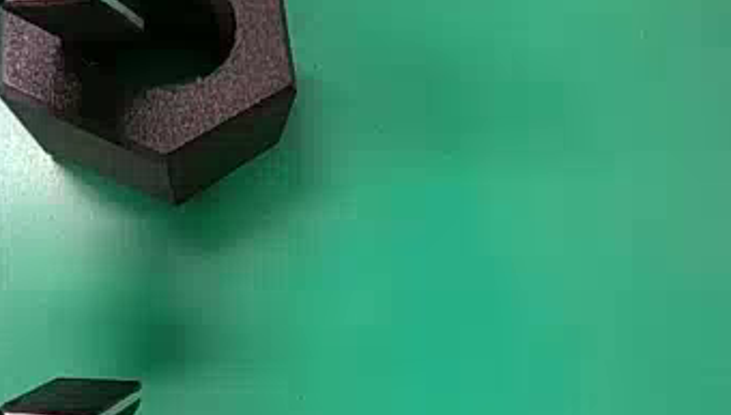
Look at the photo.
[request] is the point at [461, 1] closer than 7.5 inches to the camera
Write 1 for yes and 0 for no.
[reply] 0
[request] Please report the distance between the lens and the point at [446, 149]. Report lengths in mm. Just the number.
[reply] 254
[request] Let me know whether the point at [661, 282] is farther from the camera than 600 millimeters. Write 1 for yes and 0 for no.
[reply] 0
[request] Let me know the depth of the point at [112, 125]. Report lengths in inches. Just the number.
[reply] 6.5
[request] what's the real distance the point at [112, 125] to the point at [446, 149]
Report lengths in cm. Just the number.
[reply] 16.1
